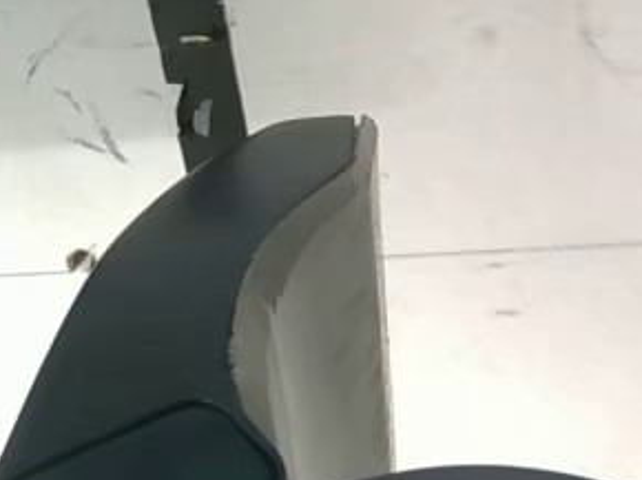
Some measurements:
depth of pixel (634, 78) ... 8.7 inches.
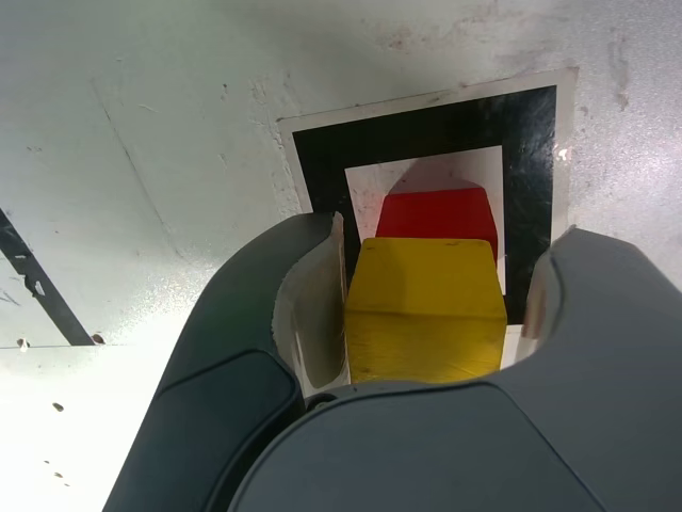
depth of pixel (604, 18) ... 5.1 inches.
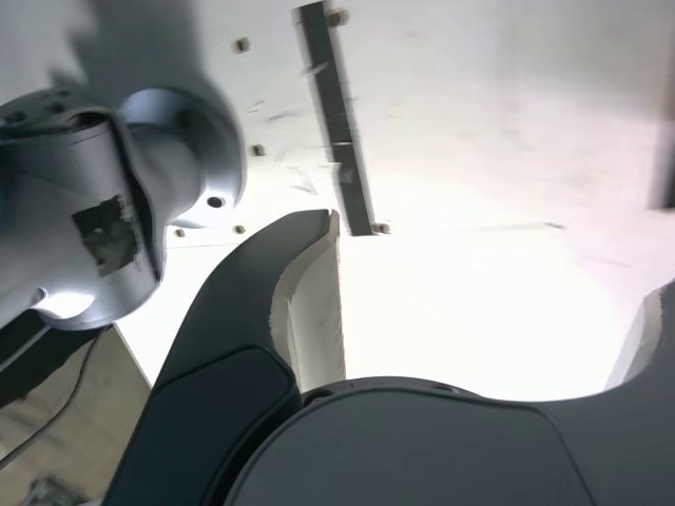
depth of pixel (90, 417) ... 91.5 inches.
